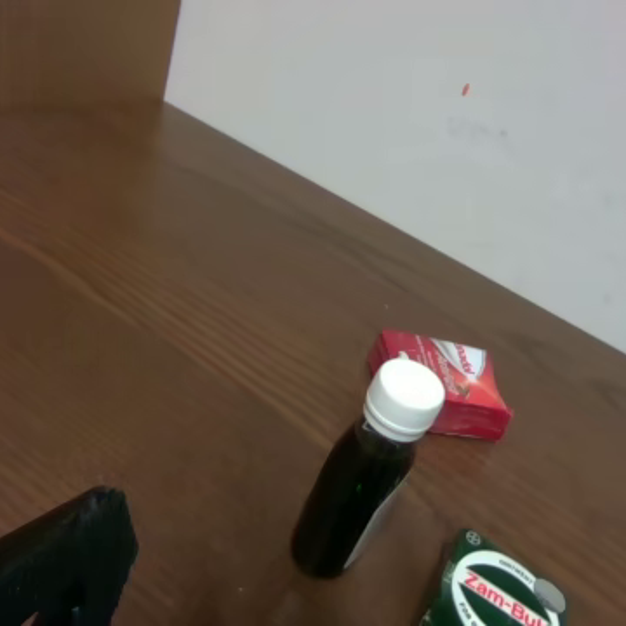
- How far are the gripper fingertips from the dark bottle located at 369,463 (mm)? Roughly is fine. Leave out the unit.
= 136
- need to line up on the green Zam-Buk box located at 492,593, how much each way
Report lengths in mm. Roughly is fine.
= 50 right, 161 down
- Where's the red box located at 477,414 relative to the claw, left or right?
= right
